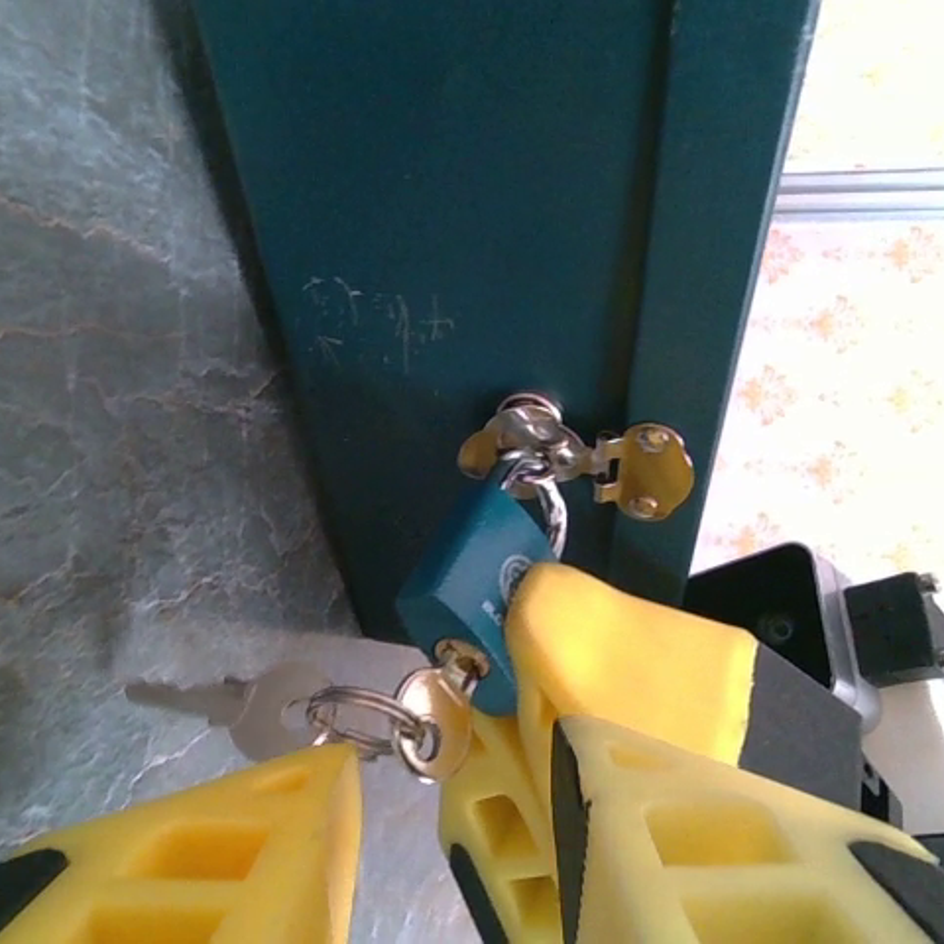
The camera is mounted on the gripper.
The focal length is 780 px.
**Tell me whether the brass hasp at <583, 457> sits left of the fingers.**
No.

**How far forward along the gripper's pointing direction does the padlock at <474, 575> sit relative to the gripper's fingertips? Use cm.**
2.1

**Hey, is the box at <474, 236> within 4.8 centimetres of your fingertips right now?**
No.

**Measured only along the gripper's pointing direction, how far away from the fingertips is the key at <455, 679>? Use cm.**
1.6

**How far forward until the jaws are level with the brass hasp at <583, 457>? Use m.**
0.046

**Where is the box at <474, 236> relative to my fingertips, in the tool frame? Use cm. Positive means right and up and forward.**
(0.2, 5.4, 4.4)

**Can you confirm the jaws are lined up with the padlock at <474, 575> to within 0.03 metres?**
Yes.

